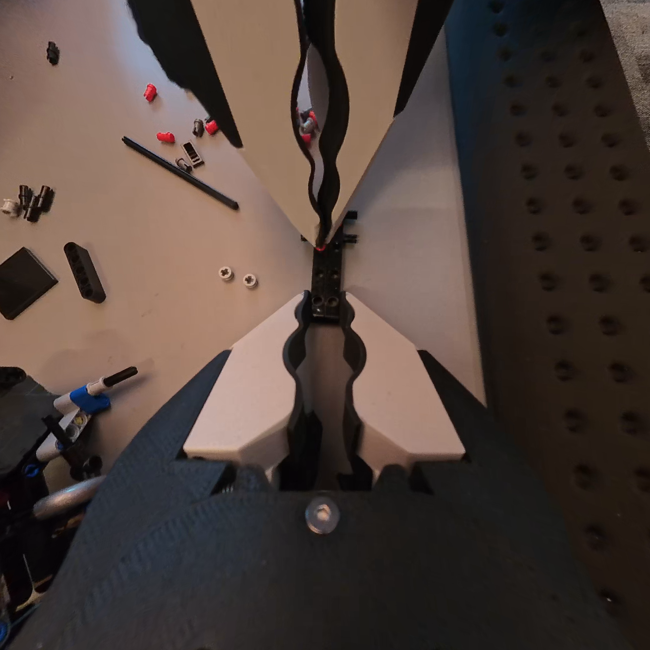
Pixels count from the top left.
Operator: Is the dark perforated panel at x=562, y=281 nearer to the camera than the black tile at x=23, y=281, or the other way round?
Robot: the dark perforated panel
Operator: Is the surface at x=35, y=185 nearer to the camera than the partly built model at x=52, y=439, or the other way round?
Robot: the partly built model at x=52, y=439
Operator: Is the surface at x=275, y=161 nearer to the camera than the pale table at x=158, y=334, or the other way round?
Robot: the surface at x=275, y=161
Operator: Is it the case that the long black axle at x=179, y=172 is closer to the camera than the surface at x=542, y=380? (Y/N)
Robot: N
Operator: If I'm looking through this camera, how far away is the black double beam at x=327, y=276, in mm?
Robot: 153 mm
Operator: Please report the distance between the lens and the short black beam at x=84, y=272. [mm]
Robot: 154 mm
